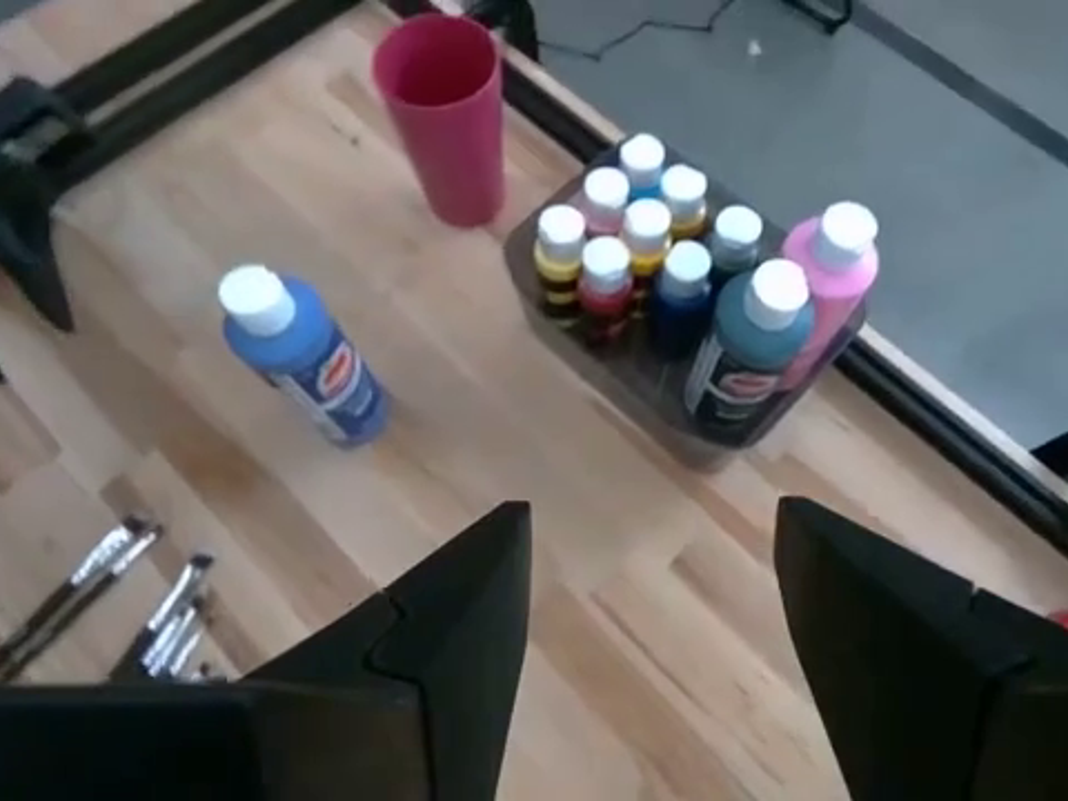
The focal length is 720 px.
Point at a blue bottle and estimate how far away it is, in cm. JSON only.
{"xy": [283, 334], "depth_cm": 34.7}
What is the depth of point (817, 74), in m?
1.75
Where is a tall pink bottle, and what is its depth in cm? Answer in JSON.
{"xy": [828, 245], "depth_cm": 35.1}
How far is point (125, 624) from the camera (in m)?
0.43
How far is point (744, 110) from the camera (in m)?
1.70
